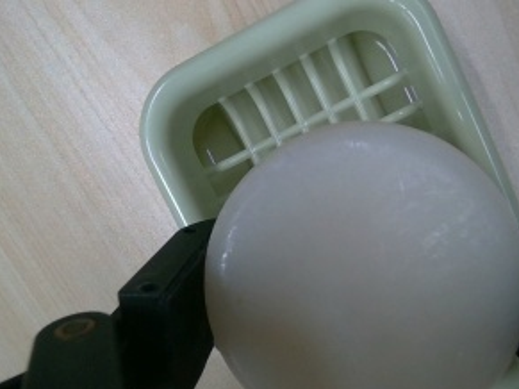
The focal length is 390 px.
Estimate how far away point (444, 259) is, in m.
0.071
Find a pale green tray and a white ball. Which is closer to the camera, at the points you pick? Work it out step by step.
Pale green tray: at (172, 99), depth ≈ 10.2 cm
White ball: at (368, 275), depth ≈ 7.2 cm
Comparison: 7.2 < 10.2
Closer: white ball
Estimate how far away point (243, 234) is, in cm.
7.3
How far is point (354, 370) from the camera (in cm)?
7.4
